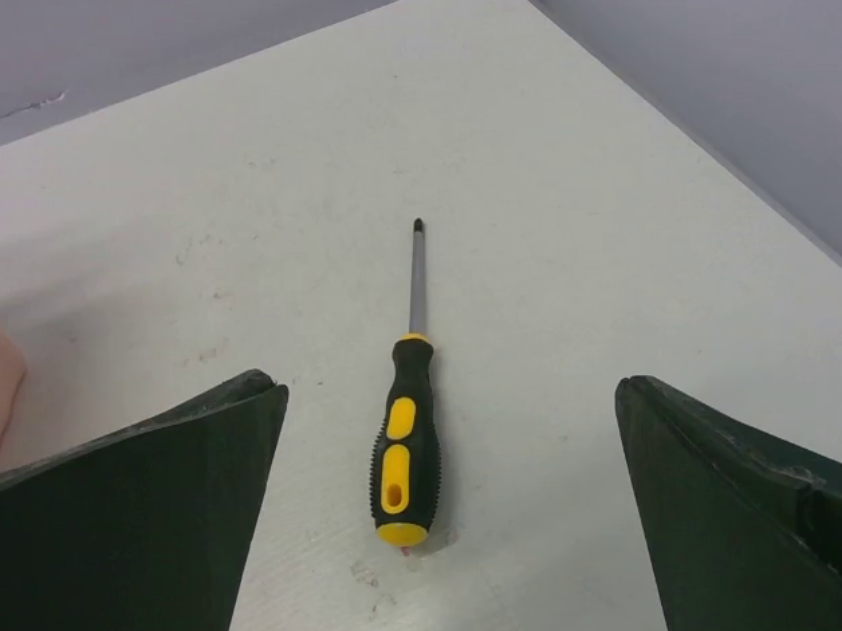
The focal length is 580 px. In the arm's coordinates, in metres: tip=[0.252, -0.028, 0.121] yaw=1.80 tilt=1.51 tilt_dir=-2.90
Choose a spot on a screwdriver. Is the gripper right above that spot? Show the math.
Screwdriver: at (405, 454)
Where the gripper would land: (496, 527)
Error right in the image ~ -0.035 m
Error up in the image ~ 0.023 m
Image right, in the arm's axes = (cos(yaw), sin(yaw)) = (cos(1.80), sin(1.80)) = (-0.227, 0.974)
Image up, in the arm's axes = (-sin(yaw), cos(yaw)) = (-0.974, -0.227)
Move = error right * image right + error up * image up = -0.035 * (-0.227, 0.974) + 0.023 * (-0.974, -0.227) = (-0.014, -0.039) m
Goal = tip + move = (0.252, -0.028) + (-0.014, -0.039) = (0.238, -0.067) m
Distance to move = sqrt((-0.014)**2 + (-0.039)**2) = 0.041 m
Lined up (within 0.02 m)? 0.041 >= 0.02, so no
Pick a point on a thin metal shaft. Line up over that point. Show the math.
Thin metal shaft: at (417, 323)
Where the gripper would land: (496, 527)
Error right in the image ~ -0.039 m
Error up in the image ~ 0.111 m
Image right, in the arm's axes = (cos(yaw), sin(yaw)) = (cos(1.80), sin(1.80)) = (-0.227, 0.974)
Image up, in the arm's axes = (-sin(yaw), cos(yaw)) = (-0.974, -0.227)
Move = error right * image right + error up * image up = -0.039 * (-0.227, 0.974) + 0.111 * (-0.974, -0.227) = (-0.099, -0.063) m
Goal = tip + move = (0.252, -0.028) + (-0.099, -0.063) = (0.153, -0.091) m
Distance to move = sqrt((-0.099)**2 + (-0.063)**2) = 0.117 m
Lined up before moving (within 0.02 m)? 0.117 >= 0.02, so no
